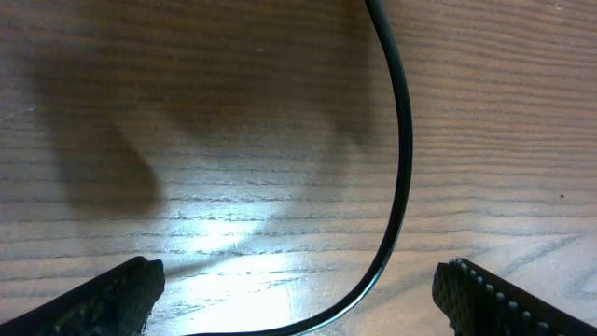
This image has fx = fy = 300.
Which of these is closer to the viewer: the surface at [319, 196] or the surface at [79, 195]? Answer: The surface at [79, 195] is nearer.
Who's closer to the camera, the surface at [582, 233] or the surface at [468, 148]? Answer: The surface at [468, 148] is nearer.
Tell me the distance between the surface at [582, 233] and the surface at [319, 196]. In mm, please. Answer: 197 millimetres or so.
